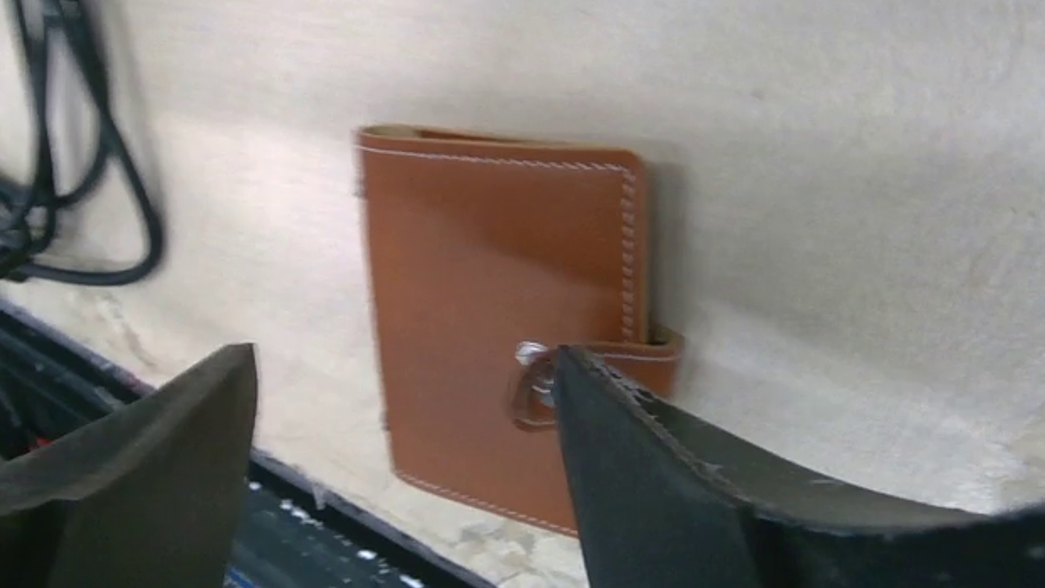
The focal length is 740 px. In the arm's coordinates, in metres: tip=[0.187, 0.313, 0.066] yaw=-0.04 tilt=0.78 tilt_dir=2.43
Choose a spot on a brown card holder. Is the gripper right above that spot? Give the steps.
Brown card holder: pixel (503, 217)
Going straight down, the gripper lands at: (508, 302)
Offset right in the image ≈ -0.002 m
Offset up in the image ≈ 0.021 m
Image right, in the arm's axes = (cos(yaw), sin(yaw)) = (cos(-0.04), sin(-0.04)) = (0.999, -0.040)
Image up, in the arm's axes = (-sin(yaw), cos(yaw)) = (0.040, 0.999)
Move = offset right × image right + offset up × image up = -0.002 × (0.999, -0.040) + 0.021 × (0.040, 0.999) = (-0.001, 0.021) m
Target = tip + move = (0.187, 0.313) + (-0.001, 0.021) = (0.186, 0.334) m
Distance to move = √((-0.001)² + 0.021²) = 0.021 m
Lined up (within 0.02 m)? 0.021 ≥ 0.02, so no
